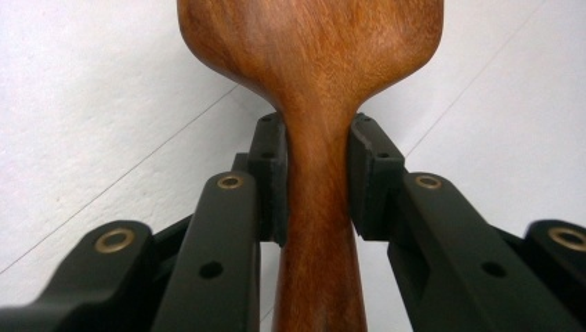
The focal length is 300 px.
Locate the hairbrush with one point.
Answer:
(311,57)

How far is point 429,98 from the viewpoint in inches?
6.91

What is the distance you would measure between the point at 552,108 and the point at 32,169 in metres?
0.288

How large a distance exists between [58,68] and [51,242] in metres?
0.090

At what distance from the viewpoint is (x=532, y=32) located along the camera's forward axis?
0.199 m

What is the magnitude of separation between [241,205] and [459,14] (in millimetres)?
207

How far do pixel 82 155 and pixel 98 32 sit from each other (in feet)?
0.234

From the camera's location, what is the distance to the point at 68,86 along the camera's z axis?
0.153m

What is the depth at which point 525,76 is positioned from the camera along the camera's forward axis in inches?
7.40

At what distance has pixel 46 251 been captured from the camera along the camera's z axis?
5.17 inches

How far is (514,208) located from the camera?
163 millimetres

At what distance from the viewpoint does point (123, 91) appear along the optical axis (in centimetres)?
15.6

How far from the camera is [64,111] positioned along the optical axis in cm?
15.0

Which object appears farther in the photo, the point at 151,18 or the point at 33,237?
the point at 151,18

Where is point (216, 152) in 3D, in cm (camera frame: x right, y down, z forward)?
(-3.9, -0.7, 15.2)

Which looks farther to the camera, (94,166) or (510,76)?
(510,76)

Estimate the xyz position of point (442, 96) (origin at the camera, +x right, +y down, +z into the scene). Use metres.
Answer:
(0.089, -0.042, 0.177)
